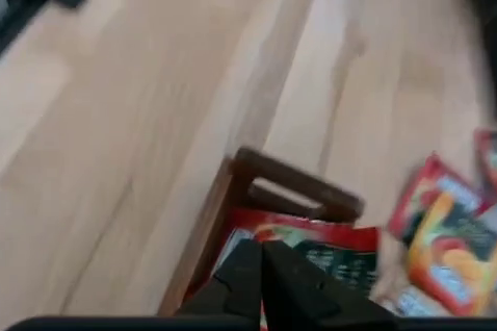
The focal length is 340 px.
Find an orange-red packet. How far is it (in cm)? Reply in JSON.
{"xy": [460, 251], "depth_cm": 22.0}
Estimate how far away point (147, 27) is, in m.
0.241
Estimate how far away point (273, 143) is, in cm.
22.9
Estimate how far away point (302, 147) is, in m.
0.233
